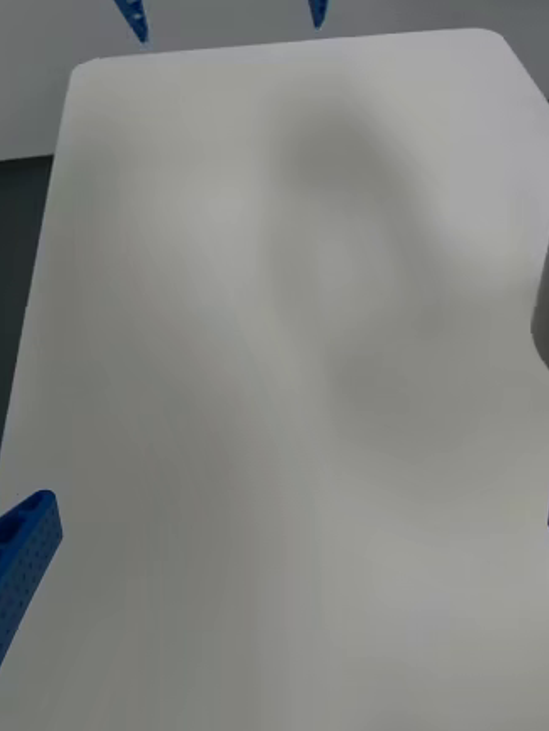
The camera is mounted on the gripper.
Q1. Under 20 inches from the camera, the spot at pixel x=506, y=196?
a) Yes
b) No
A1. b

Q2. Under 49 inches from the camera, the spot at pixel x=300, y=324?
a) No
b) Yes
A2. b

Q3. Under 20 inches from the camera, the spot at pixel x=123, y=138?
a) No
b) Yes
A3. a

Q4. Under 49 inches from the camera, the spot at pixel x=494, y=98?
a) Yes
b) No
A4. a

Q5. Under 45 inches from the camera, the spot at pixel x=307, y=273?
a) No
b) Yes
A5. b

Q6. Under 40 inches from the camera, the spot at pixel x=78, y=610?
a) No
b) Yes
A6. b

